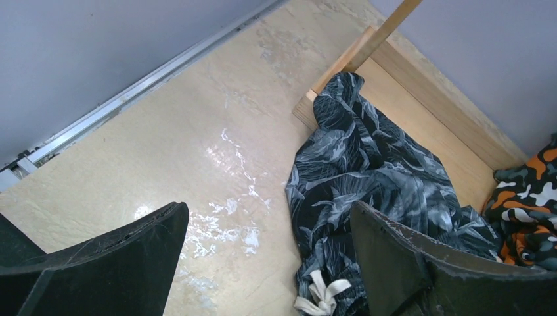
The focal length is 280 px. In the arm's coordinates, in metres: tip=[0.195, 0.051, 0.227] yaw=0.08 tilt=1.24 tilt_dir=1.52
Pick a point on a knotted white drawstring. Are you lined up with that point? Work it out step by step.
Knotted white drawstring: at (324, 292)
Where the gripper would land if lowered straight down: (211, 246)
Gap right in the image ≈ 0.130 m
Gap up in the image ≈ -0.051 m
Image right, in the arm's axes = (cos(yaw), sin(yaw)) = (cos(0.08), sin(0.08)) = (0.997, 0.080)
Image up, in the arm's axes = (-sin(yaw), cos(yaw)) = (-0.080, 0.997)
Move = gap right × image right + gap up × image up = 0.130 × (0.997, 0.080) + (-0.051) × (-0.080, 0.997) = (0.134, -0.040) m
Target = tip + move = (0.195, 0.051) + (0.134, -0.040) = (0.329, 0.011) m
Distance to move = √(0.134² + (-0.040)²) = 0.140 m
Lined up (within 0.02 m)? 0.140 ≥ 0.02, so no
